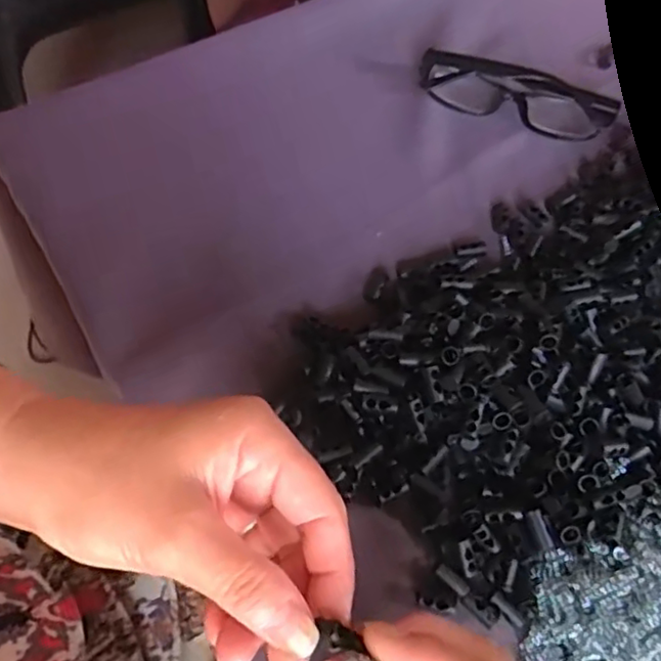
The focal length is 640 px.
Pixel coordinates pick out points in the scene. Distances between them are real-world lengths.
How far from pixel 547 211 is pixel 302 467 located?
0.268 m

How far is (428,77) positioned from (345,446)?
0.269 meters

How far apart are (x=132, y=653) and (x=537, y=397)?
0.262 meters

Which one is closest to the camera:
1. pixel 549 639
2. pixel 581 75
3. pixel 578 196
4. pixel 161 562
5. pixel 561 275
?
pixel 161 562

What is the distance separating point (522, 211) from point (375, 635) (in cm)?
28.7

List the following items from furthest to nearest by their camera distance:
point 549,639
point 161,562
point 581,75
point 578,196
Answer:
point 581,75 > point 578,196 > point 549,639 > point 161,562

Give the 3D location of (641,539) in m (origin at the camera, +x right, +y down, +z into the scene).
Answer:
(0.145, 0.098, 0.300)

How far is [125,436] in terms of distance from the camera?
215 millimetres

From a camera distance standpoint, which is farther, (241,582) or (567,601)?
(567,601)

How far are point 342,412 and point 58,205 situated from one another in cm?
22.4

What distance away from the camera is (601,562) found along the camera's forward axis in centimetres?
30.1

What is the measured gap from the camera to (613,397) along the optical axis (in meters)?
0.335

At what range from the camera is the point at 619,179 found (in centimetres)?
41.9

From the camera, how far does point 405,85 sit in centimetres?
44.5

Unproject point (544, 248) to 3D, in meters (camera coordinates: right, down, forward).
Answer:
(0.132, -0.051, 0.395)

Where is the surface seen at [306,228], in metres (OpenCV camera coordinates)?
(-0.014, -0.060, 0.381)

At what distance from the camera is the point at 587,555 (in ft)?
0.998

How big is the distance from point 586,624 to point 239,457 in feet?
0.615

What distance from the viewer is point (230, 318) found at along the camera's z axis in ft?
1.155

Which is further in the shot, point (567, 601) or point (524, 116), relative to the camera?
point (524, 116)

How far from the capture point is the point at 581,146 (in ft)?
1.442

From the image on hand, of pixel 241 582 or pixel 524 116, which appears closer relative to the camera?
pixel 241 582

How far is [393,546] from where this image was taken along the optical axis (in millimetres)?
313
